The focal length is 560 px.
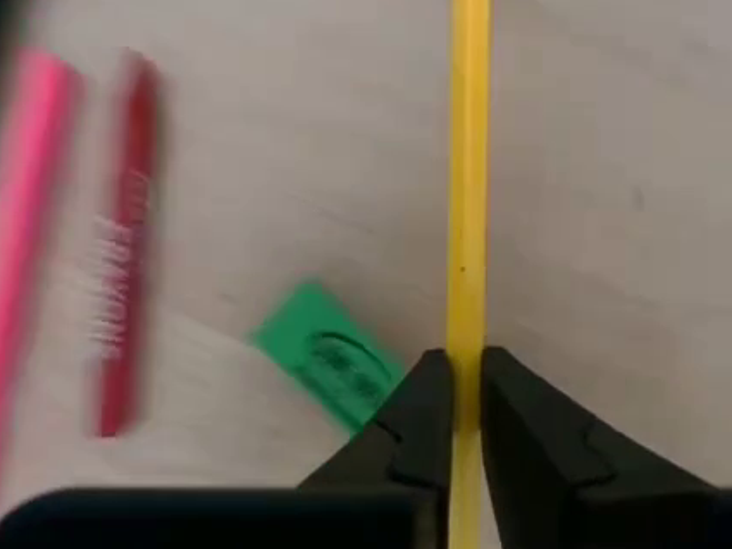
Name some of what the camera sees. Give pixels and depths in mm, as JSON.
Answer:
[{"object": "thin yellow pencil", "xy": [467, 169], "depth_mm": 129}, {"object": "green eraser", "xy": [328, 355], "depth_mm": 130}]

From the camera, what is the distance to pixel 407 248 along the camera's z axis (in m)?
0.131

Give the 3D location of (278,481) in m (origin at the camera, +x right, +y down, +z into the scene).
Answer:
(-0.021, 0.051, 0.139)

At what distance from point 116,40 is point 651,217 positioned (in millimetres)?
133

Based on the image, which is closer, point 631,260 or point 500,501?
point 500,501

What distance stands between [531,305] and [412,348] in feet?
0.098

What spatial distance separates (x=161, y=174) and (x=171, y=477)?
75 mm

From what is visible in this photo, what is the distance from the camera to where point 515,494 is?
0.076 meters

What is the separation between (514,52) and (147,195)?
0.093 meters

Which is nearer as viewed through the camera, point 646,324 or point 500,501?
point 500,501

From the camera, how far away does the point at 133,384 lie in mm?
141

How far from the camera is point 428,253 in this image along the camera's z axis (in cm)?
13.1

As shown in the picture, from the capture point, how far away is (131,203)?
136mm

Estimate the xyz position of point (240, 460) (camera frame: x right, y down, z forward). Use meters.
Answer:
(-0.031, 0.046, 0.139)

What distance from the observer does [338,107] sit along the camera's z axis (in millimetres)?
131

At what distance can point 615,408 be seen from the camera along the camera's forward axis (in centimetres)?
12.8

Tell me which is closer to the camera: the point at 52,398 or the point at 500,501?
the point at 500,501

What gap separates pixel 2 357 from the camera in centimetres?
14.4
